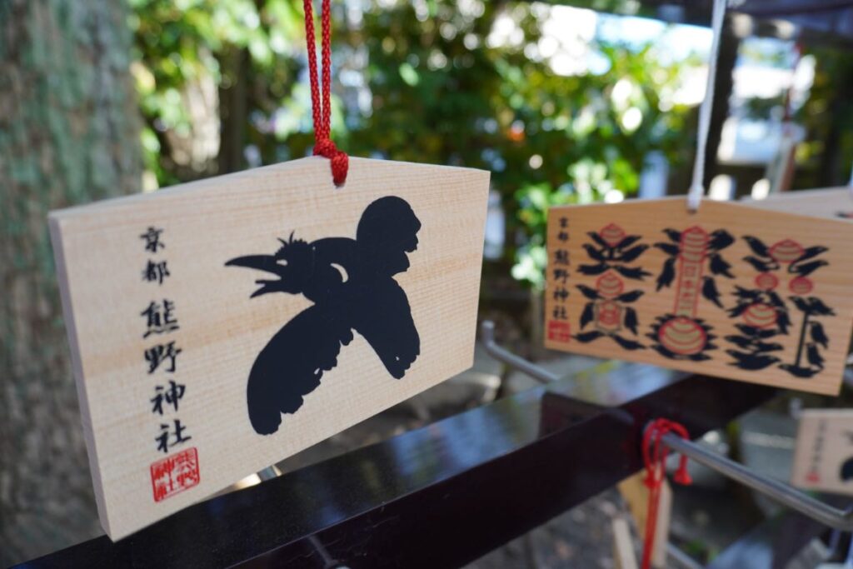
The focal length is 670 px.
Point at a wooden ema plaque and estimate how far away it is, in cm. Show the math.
Pixel: (261, 318)
Opposite edges: (80, 400), (483, 212)
Size in pixels = sqrt((483 - 80)**2 + (400 - 212)**2) = 445 px
True size ~ 13.5 cm
Distance from the camera = focal length * true size / size in pixels = 670 * 13.5 / 445 = 20.3 cm
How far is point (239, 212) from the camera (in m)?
0.192
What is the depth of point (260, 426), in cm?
21.1
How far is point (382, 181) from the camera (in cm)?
23.2
